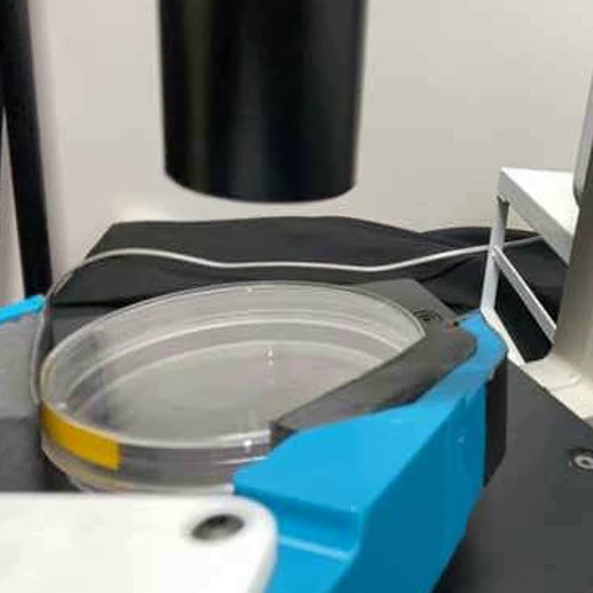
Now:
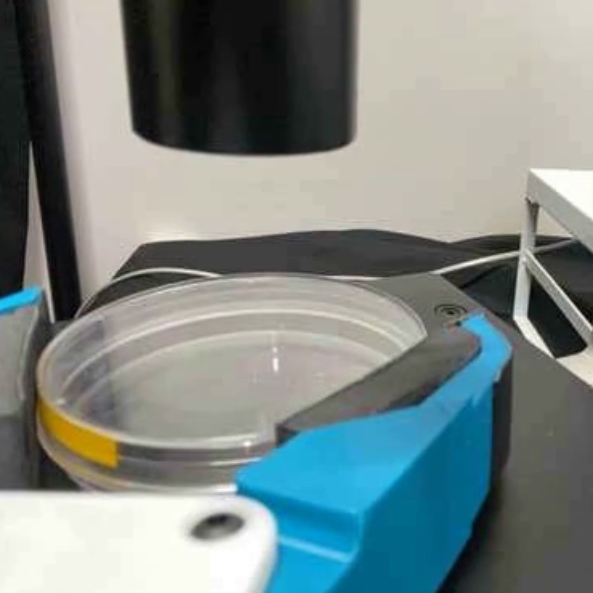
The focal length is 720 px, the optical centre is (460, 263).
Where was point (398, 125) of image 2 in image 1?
[373, 115]
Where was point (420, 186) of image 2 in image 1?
[393, 175]
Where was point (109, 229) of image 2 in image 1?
[81, 206]
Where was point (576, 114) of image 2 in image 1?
[546, 111]
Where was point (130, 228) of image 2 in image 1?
[102, 205]
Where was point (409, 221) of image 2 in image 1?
[380, 209]
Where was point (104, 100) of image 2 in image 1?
[81, 77]
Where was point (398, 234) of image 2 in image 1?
[369, 222]
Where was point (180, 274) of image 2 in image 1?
[153, 255]
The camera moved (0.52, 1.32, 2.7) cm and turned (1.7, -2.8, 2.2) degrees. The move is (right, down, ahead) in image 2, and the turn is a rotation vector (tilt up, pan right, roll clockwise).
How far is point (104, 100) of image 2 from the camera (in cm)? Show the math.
Match in image 1: (81, 77)
Lens distortion: small
Corrected for the turn = (81, 77) rotated by (-1.7, 2.8, -2.2) degrees = (121, 117)
Parallax in x = 121 - 104 = 17 px
Pixels from centre = 121 - 460 = -339 px
Depth = (focal length * move right - pixels from centre * move ahead) / parallax = (720 * 0.52 - (-339) * 2.7) / 17 = (374.4 - (-915.3)) / 17 = 1289.7 / 17 = 75.9 cm
